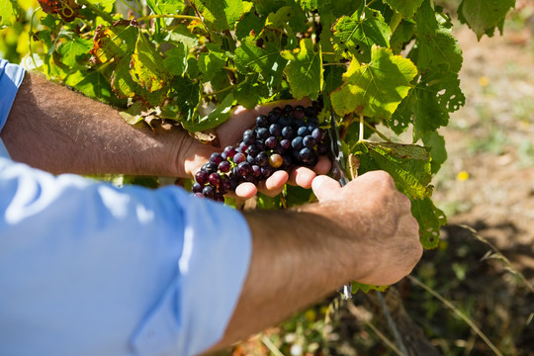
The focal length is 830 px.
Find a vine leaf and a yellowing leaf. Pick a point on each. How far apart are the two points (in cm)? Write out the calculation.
Vine leaf: at (406, 181), depth ≈ 90.2 cm
Yellowing leaf: at (375, 85), depth ≈ 85.9 cm
Offset in the image plane ≈ 10.7 cm
Depth offset = 90.2 - 85.9 = 4.3 cm
Total distance = sqrt(offset in the image plane^2 + depth offset^2) = sqrt(10.7^2 + 4.3^2) = 11.5 cm
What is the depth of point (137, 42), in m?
0.897
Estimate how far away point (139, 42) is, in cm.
90.2
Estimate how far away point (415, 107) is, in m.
0.928
